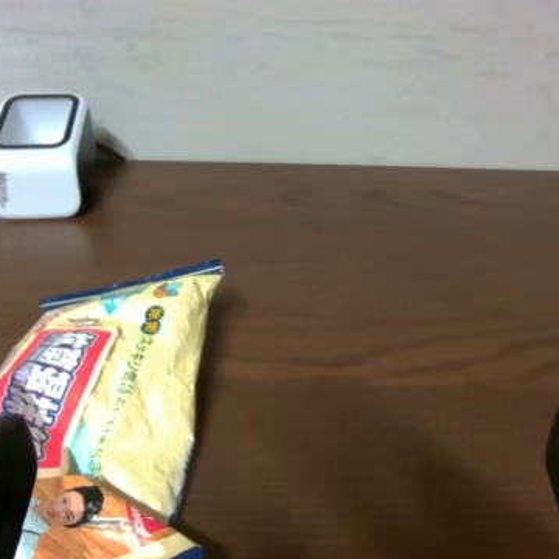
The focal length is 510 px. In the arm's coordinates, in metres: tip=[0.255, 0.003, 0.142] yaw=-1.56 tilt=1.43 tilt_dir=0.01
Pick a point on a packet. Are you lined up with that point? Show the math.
Packet: pixel (95, 378)
Going straight down, the gripper lands: below the picture
Error right in the picture ~ -0.093 m
Error up in the picture ~ 0.119 m
Picture right, in the arm's axes = (cos(yaw), sin(yaw)) = (cos(-1.56), sin(-1.56)) = (0.011, -1.000)
Picture up, in the arm's axes = (-sin(yaw), cos(yaw)) = (1.000, 0.011)
Move = error right * picture right + error up * picture up = -0.093 * (0.011, -1.000) + 0.119 * (1.000, 0.011) = (0.118, 0.094) m
Goal = tip + move = (0.255, 0.003) + (0.118, 0.094) = (0.373, 0.097) m
Length of the move = sqrt(0.118**2 + 0.094**2) = 0.151 m
Lined up (within 0.02 m)? 0.151 >= 0.02, so no
